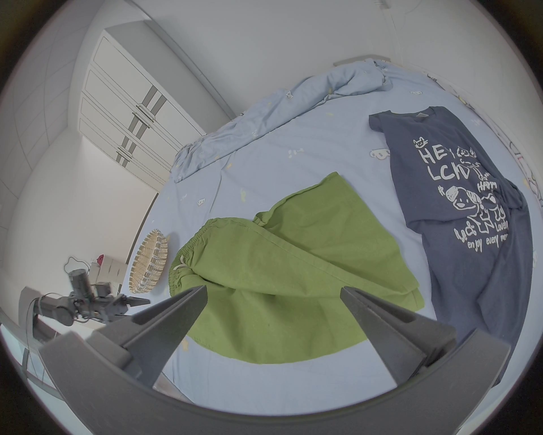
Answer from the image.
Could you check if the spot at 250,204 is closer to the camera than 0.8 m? Yes.
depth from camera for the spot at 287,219 0.283 m.
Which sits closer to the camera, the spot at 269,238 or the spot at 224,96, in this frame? The spot at 269,238.
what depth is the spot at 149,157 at 1.366 m.
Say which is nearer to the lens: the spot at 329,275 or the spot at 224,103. The spot at 329,275.
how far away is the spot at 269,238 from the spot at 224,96 1.693 m.
